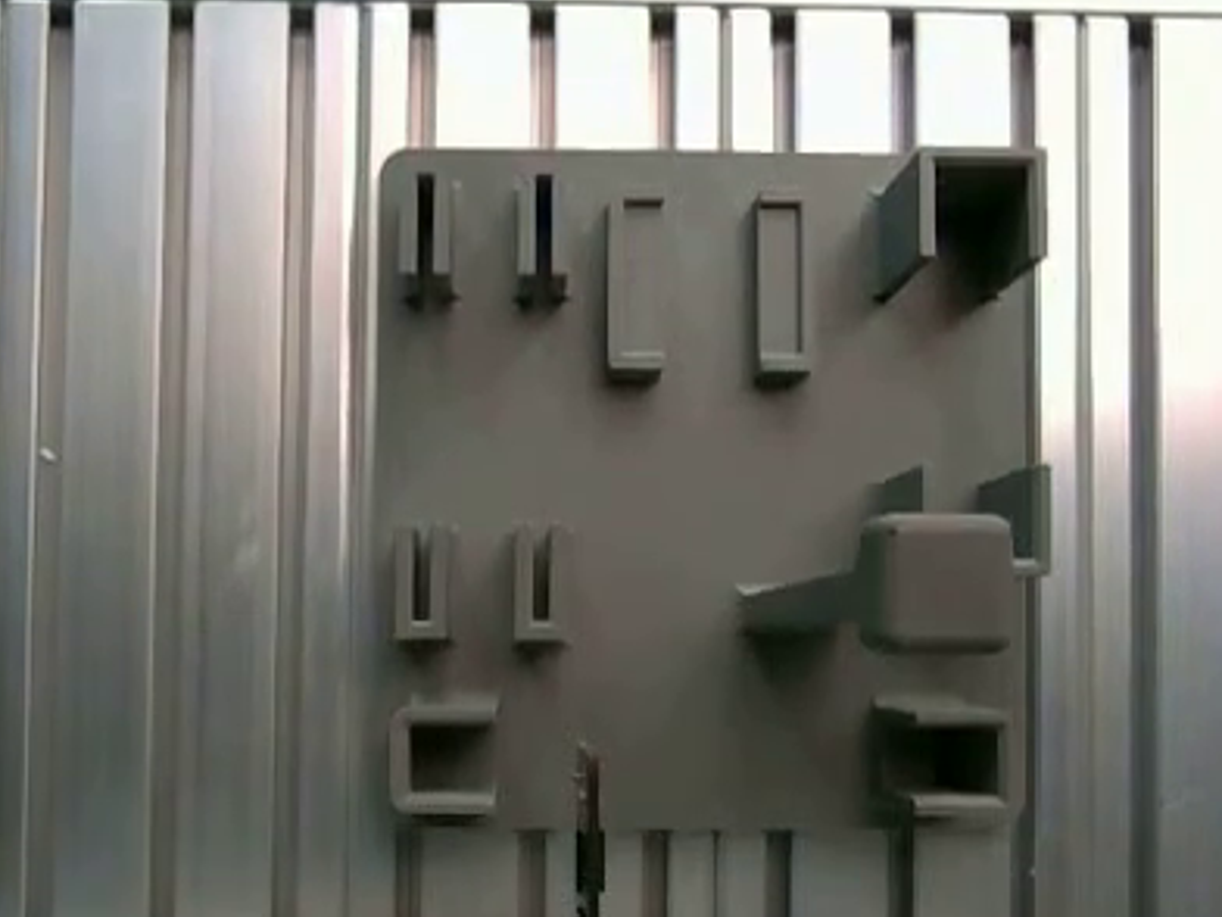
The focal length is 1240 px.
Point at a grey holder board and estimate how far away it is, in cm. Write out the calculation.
Pixel: (659, 407)
Edge pixels: (372, 488), (1042, 498)
Apparent size = √((1042 − 372)² + (498 − 488)²) = 670 px
Physical size ≈ 20.2 cm
Depth = focal length × physical size / apparent size = 1240 × 20.2 / 670 = 37.4 cm
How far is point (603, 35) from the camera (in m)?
0.40
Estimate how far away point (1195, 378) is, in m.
0.40
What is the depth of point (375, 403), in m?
0.40
